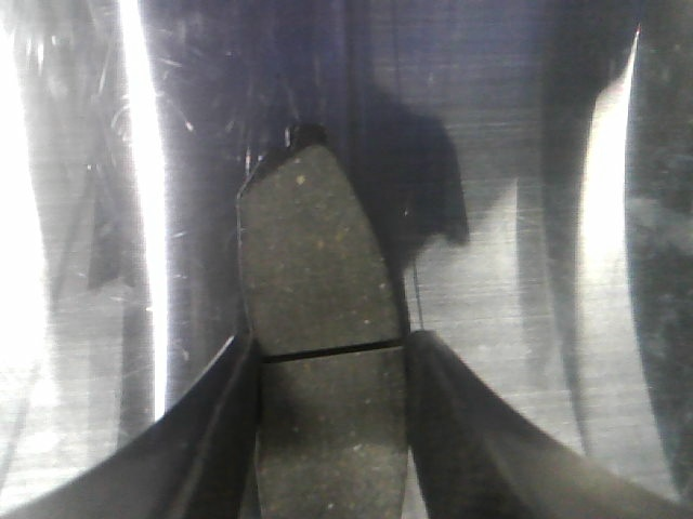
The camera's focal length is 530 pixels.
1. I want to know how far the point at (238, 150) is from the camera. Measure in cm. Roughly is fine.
Around 14 cm.
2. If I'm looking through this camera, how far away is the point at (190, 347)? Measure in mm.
Around 147 mm.
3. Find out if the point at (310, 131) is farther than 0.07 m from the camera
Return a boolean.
True
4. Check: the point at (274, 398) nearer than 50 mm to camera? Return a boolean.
False
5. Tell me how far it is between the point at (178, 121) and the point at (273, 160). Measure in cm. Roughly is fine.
Around 3 cm.
